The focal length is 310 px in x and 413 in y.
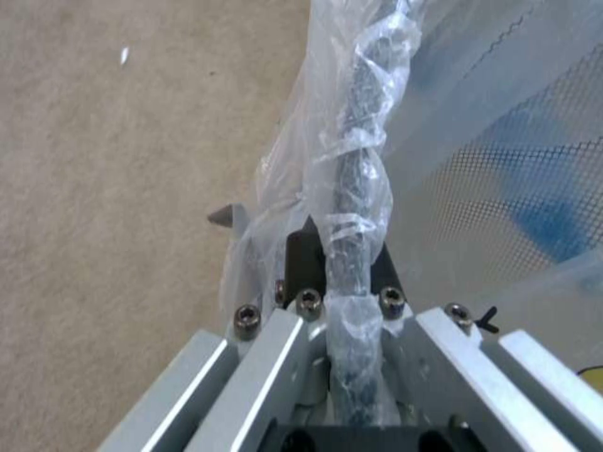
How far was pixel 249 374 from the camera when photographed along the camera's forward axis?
7.2 cm

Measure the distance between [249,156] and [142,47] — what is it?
0.244 metres

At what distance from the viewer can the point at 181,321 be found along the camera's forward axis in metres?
0.422

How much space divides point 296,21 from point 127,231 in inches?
18.76

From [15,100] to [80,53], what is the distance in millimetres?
109

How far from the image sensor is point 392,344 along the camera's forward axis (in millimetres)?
92

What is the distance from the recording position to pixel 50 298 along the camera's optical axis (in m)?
0.388

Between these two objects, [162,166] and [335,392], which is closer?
[335,392]

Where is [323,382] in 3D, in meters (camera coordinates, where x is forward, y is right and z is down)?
(0.095, 0.007, 0.036)

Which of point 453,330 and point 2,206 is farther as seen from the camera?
point 2,206

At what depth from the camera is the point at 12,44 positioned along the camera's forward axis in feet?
1.552

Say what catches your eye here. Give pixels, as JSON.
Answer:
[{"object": "crinkled bag", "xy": [352, 157]}]

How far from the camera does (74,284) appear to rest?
40.2 cm

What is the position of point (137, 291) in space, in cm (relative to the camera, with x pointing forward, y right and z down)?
(42.0, -22.8, 6.5)

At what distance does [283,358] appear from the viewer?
0.075 metres

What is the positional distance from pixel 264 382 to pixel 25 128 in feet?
1.831

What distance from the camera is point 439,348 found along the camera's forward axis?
0.248ft

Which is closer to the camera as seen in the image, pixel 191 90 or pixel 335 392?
pixel 335 392
